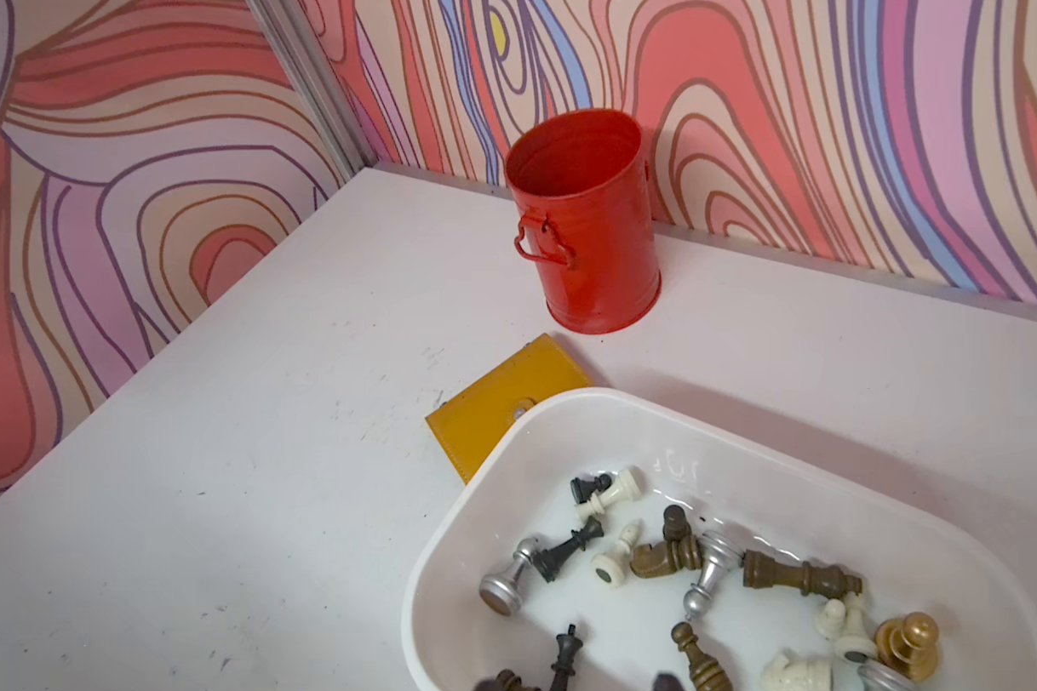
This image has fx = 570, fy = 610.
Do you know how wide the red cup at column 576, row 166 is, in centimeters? 9.0 centimeters
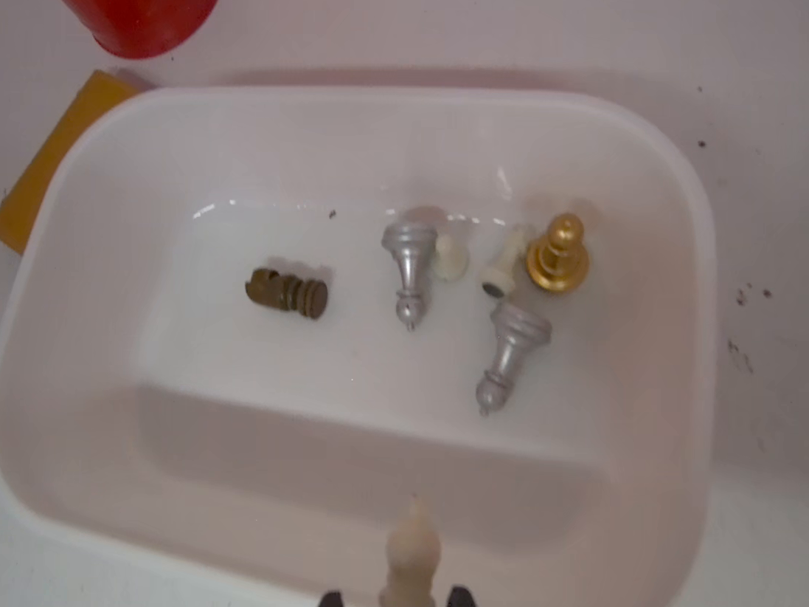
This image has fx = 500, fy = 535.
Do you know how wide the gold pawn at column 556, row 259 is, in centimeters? 2.4 centimeters
